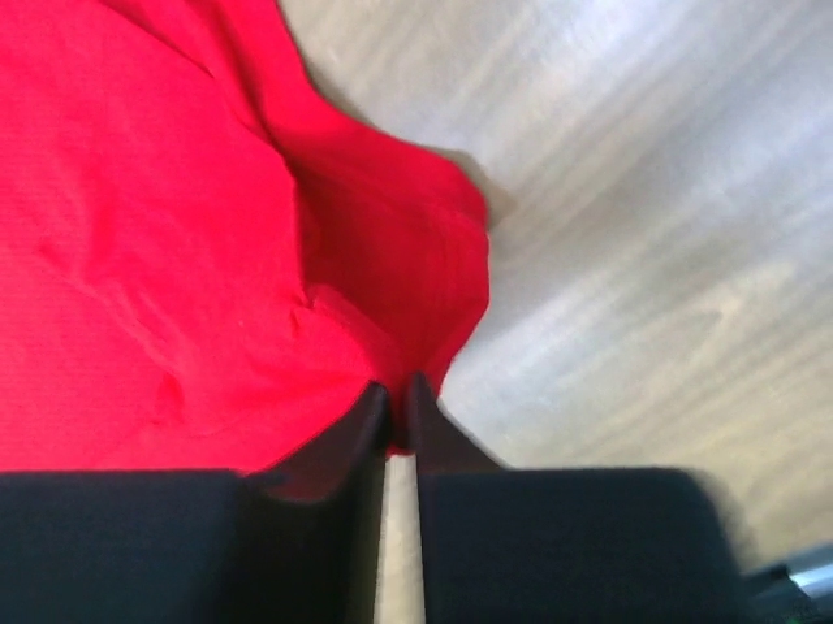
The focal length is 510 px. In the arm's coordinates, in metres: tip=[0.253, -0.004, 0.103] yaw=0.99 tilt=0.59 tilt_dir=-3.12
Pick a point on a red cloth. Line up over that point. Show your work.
Red cloth: at (227, 254)
Where the gripper would land: (472, 292)
Gap right in the image ≈ -0.129 m
Gap up in the image ≈ 0.005 m
Image right, in the arm's axes = (cos(yaw), sin(yaw)) = (cos(0.99), sin(0.99)) = (0.549, 0.836)
Image up, in the arm's axes = (-sin(yaw), cos(yaw)) = (-0.836, 0.549)
Move = gap right * image right + gap up * image up = -0.129 * (0.549, 0.836) + 0.005 * (-0.836, 0.549) = (-0.075, -0.105) m
New position = tip + move = (0.253, -0.004) + (-0.075, -0.105) = (0.178, -0.109) m
Length of the move = sqrt((-0.075)^2 + (-0.105)^2) = 0.129 m
Lined up to begin with (within 0.02 m)? 0.129 >= 0.02, so no
